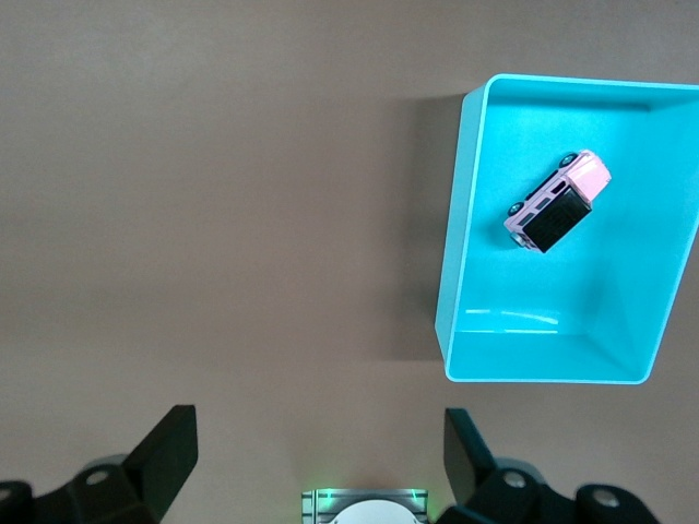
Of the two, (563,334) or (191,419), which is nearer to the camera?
(191,419)

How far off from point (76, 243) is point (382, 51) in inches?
16.75

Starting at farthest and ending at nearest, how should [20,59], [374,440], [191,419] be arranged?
[374,440] → [20,59] → [191,419]

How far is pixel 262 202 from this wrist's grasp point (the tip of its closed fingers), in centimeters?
37.7

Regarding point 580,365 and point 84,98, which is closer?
point 84,98

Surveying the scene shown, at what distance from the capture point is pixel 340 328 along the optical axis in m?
0.562

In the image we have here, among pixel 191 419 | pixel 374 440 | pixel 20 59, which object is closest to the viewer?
pixel 191 419

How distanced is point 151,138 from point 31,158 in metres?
0.140

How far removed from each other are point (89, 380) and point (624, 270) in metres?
0.719

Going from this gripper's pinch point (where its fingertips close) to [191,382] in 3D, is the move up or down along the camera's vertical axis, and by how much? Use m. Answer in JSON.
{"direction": "down", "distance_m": 0.104}

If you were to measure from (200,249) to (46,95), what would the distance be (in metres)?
0.230

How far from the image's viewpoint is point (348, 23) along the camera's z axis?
1.461 feet

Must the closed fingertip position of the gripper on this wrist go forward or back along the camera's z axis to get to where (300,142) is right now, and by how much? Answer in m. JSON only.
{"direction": "forward", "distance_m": 0.319}

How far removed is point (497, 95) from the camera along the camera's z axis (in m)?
0.472

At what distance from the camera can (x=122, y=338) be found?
0.554 m

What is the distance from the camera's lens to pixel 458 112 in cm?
48.1

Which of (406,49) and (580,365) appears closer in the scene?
(406,49)

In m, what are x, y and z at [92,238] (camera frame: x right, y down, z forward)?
(-0.315, -0.031, 0.509)

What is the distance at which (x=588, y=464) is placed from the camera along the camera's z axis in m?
0.657

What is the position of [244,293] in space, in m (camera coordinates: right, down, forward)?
(-0.138, 0.038, 0.540)

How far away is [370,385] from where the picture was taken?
1.949 feet

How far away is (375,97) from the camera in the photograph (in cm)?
47.1

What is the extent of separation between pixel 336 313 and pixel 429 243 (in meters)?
0.150

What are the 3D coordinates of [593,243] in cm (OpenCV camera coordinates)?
(31.1, -2.5, 54.0)

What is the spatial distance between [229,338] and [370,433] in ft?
0.821

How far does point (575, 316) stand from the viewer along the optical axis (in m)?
0.570

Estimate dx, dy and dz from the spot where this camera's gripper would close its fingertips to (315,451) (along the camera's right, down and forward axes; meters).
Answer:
(-0.045, 0.221, 0.465)
